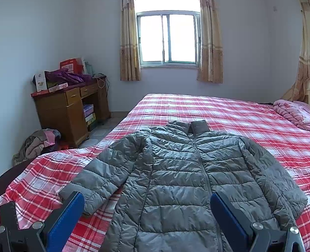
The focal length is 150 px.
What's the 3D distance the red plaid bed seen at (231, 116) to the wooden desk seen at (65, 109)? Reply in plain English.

roughly 1.63 m

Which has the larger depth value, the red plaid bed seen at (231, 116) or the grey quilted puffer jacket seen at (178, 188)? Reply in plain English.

The red plaid bed is further.

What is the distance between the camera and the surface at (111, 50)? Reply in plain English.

Somewhere near 2.29 m.

